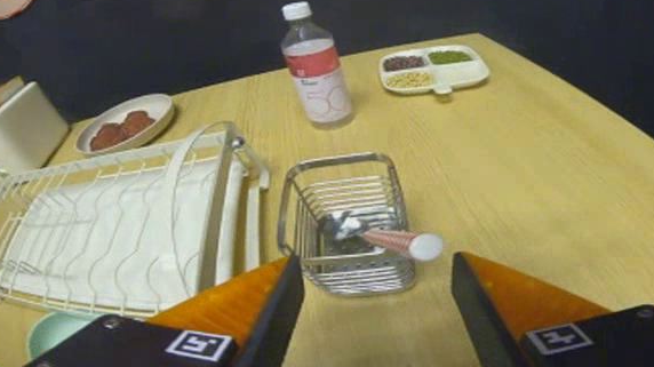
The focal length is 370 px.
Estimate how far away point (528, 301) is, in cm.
9.7
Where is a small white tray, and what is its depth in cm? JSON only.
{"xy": [455, 76], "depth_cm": 51.7}
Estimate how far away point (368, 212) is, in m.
0.329
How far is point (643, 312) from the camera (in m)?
0.070
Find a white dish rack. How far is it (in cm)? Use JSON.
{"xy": [94, 232], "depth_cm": 34.6}
